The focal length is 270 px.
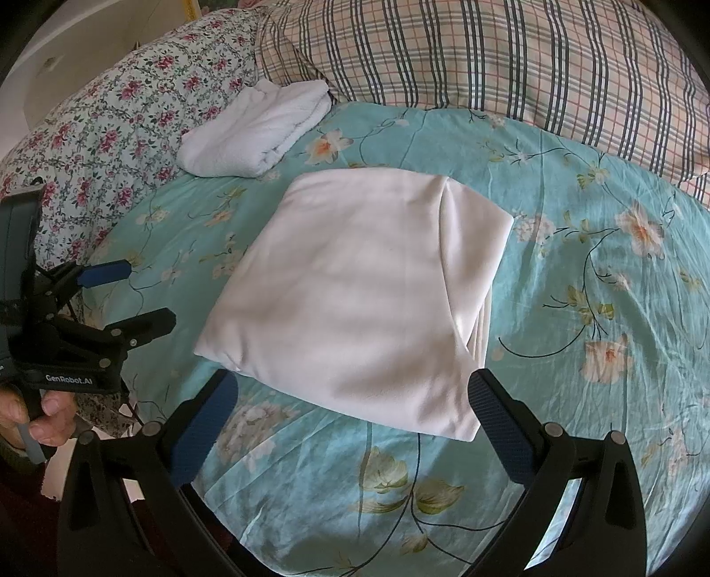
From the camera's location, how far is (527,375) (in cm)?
19.8

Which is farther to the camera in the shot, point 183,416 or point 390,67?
point 390,67

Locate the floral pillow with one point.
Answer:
(111, 120)

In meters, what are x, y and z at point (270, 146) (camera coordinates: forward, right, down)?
(0.508, -0.176, -0.314)

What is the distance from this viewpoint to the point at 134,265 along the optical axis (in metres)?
0.41

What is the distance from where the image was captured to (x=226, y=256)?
0.37 meters

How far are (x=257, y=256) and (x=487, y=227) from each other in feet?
0.80

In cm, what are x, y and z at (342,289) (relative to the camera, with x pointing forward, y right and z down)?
(23.6, -0.9, -0.4)

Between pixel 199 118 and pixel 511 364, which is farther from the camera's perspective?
pixel 199 118

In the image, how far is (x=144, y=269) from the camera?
40.0 cm

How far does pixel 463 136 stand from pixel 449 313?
384 millimetres

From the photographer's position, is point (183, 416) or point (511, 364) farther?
point (511, 364)

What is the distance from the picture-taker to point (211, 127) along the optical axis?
57.2 centimetres

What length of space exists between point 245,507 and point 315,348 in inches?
6.46

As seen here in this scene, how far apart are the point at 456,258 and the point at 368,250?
0.283 ft

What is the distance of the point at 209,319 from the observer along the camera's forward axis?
0.744 ft

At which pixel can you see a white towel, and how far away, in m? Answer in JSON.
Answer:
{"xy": [262, 133], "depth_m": 0.491}

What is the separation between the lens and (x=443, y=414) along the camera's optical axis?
0.17 m

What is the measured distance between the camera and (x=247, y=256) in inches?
10.92
